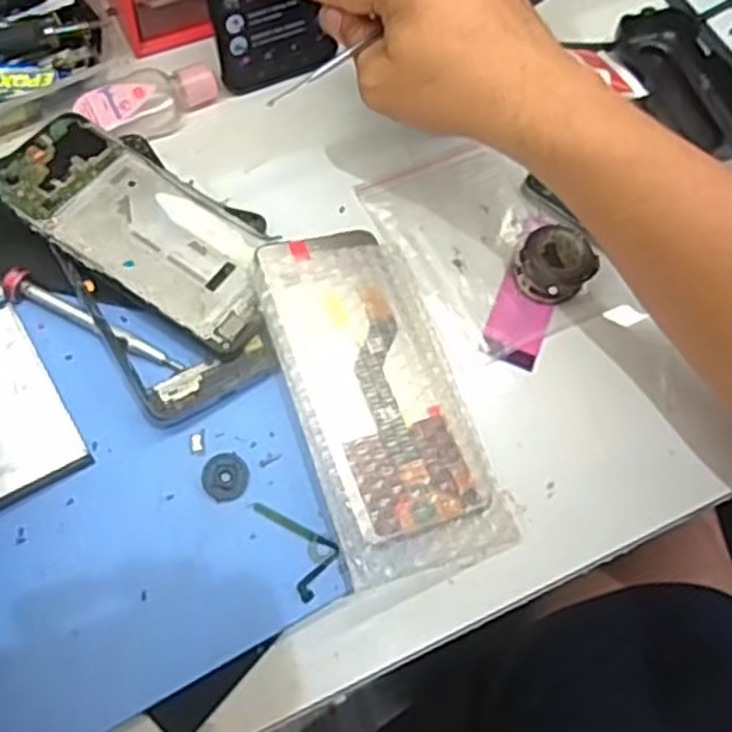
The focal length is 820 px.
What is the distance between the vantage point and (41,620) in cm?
36.2

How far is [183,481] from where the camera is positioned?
39.5cm

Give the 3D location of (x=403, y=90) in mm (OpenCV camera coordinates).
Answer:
(18, -134, 394)

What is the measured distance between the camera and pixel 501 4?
386 mm

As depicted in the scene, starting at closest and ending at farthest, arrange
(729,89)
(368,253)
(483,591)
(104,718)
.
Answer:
1. (104,718)
2. (483,591)
3. (368,253)
4. (729,89)

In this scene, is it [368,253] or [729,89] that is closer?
[368,253]

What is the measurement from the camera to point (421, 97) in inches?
15.37

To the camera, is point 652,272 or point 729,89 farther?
point 729,89

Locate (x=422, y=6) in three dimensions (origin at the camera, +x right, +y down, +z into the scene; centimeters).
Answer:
(2.6, -16.7, 37.6)

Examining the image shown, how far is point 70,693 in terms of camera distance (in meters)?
0.354

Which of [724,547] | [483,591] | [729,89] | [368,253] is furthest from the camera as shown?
[724,547]

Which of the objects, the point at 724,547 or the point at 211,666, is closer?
the point at 211,666

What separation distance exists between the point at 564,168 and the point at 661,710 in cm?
39.5

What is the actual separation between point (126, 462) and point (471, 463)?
0.169 metres

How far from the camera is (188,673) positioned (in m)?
0.366

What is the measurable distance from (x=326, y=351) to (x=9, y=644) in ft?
0.639

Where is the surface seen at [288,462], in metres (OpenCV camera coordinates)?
(-0.039, 0.046, 0.404)

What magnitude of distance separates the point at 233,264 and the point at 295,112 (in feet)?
0.407

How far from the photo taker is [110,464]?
396 mm

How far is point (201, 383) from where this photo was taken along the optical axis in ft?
1.321

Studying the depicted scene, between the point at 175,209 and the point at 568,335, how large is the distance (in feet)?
0.738

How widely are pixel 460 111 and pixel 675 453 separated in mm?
205

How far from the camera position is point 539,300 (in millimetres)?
458
